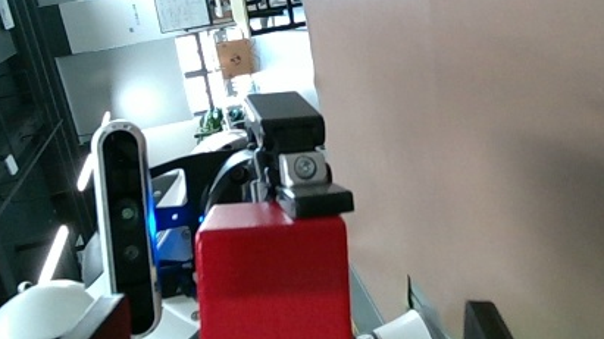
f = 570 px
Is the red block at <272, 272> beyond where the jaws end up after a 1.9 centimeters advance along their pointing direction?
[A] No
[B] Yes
[B] Yes
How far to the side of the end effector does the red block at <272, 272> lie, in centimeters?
Left 1.2 centimeters.
